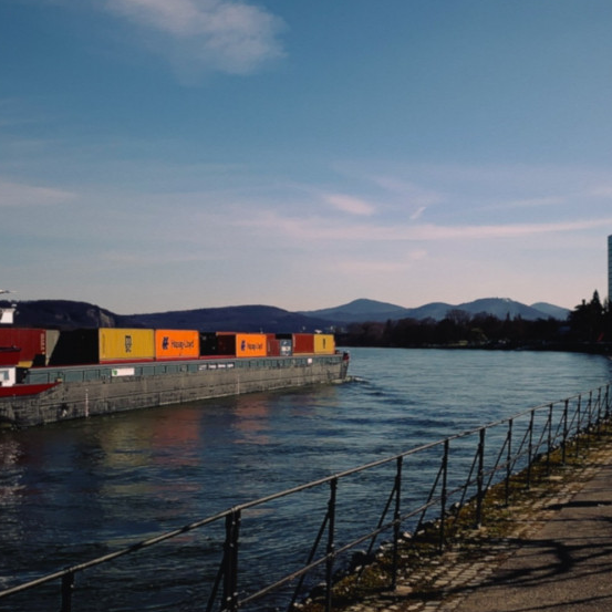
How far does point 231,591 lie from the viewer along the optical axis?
221 inches

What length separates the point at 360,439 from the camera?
33489mm

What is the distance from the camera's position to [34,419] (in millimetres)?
43000

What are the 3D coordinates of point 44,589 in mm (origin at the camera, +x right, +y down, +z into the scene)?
(-4118, 4478, 12751)

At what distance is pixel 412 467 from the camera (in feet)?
78.6

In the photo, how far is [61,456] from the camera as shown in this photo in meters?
31.4

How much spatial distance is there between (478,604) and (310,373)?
7100 cm

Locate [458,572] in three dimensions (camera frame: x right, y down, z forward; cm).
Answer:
(165, 289, 853)

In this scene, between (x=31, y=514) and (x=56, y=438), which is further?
(x=56, y=438)

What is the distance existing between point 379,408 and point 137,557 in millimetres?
36504

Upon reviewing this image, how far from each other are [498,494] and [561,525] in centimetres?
285

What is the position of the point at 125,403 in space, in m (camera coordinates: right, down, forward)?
(-11.44, 6.23, 51.71)

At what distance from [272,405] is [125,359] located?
37.6 ft

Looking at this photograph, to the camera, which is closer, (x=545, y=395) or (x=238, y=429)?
(x=238, y=429)

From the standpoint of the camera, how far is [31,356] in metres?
52.0

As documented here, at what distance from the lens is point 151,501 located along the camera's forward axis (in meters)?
20.8

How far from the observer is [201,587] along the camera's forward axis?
40.4 ft

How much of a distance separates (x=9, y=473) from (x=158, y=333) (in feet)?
113

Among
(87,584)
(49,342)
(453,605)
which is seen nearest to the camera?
(453,605)

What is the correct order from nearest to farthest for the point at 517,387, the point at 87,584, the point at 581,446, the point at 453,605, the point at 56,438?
the point at 453,605
the point at 87,584
the point at 581,446
the point at 56,438
the point at 517,387

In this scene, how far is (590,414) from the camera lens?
21.1 m

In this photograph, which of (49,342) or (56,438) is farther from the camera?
(49,342)

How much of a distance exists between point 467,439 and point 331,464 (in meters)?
7.82
